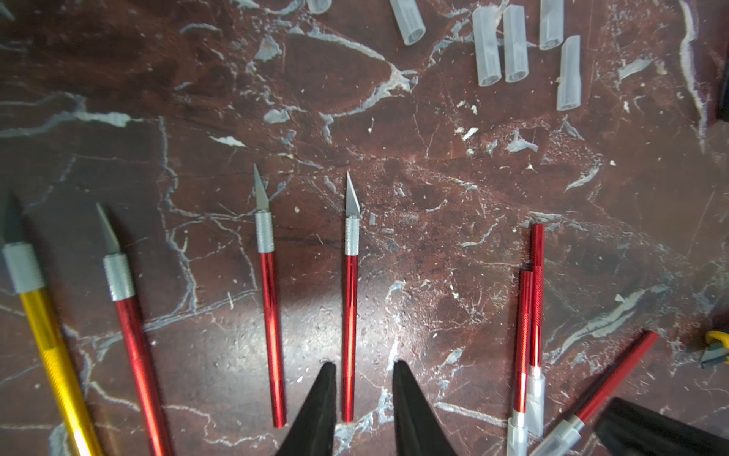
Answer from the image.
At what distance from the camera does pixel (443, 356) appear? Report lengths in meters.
Maybe 0.172 m.
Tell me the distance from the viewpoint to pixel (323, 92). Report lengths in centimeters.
That's 14.1 cm.
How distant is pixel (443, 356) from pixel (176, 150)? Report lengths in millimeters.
It's about 194 mm.
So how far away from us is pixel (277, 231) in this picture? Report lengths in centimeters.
14.2 cm from the camera.
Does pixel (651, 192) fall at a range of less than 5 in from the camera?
no
